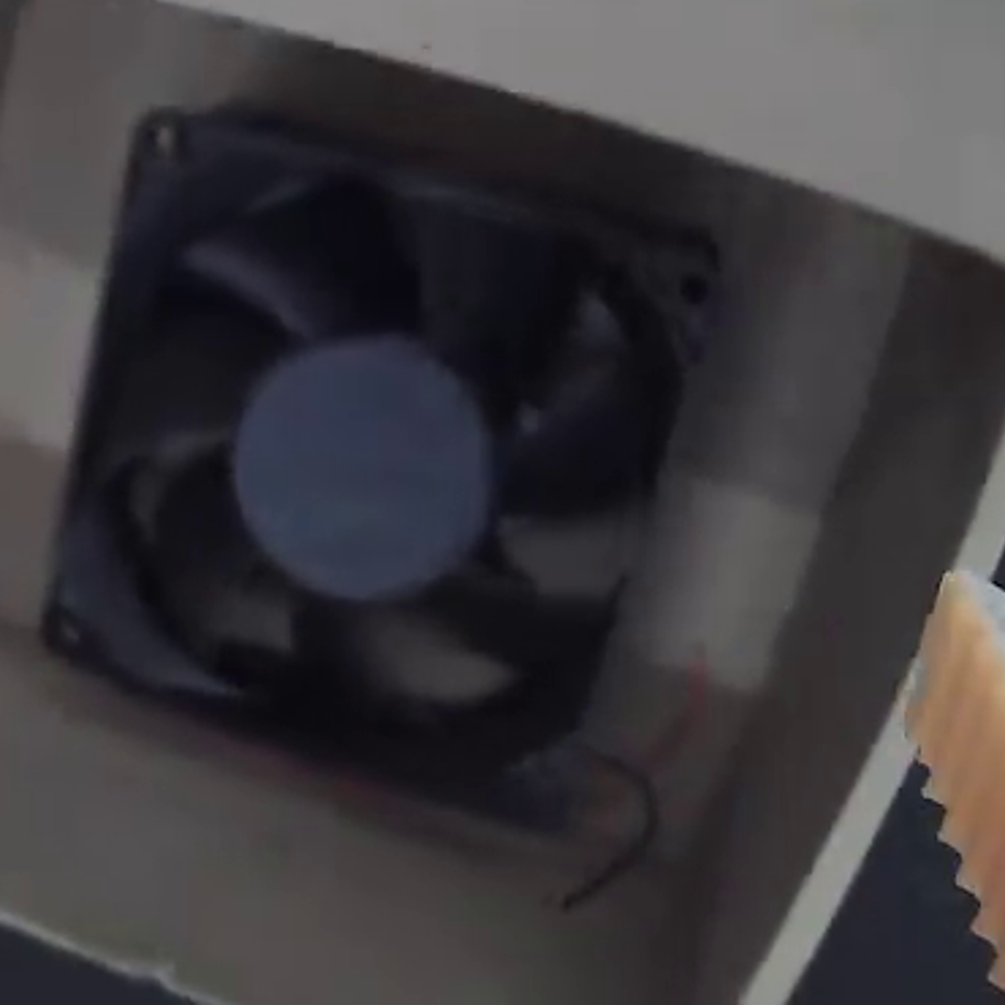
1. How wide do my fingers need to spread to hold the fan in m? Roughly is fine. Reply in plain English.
I'd estimate 0.09 m.
